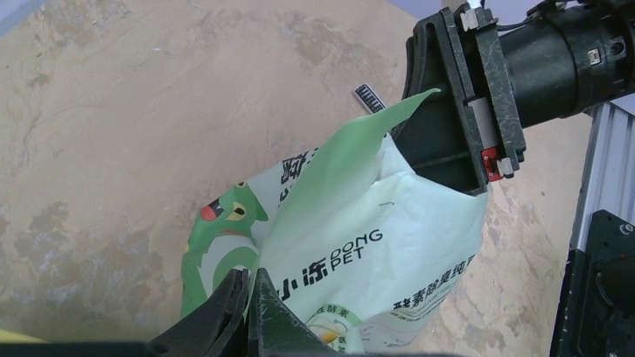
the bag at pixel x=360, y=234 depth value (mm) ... 186
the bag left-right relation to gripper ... right
